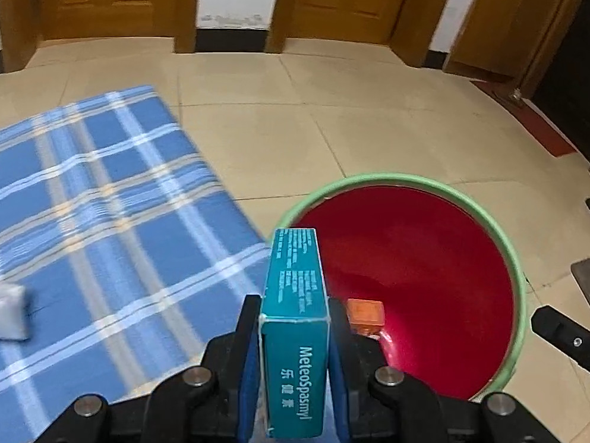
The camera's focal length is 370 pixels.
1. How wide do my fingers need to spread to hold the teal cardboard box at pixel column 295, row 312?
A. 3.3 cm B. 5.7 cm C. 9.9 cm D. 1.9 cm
D
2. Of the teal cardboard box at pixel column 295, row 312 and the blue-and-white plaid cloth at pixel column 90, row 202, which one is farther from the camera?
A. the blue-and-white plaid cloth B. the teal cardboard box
A
